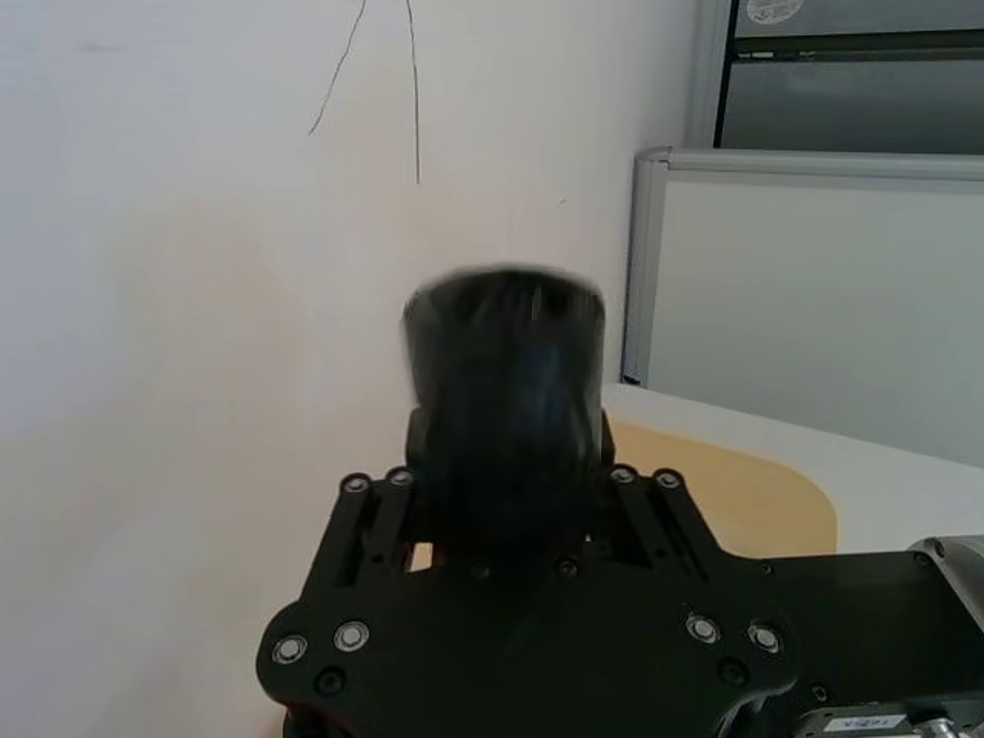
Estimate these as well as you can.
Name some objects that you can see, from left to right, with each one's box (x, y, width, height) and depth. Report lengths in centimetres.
- beige placemat: [612, 421, 226, 136]; 46.6 cm
- white partition panel: [626, 151, 358, 315]; 67.8 cm

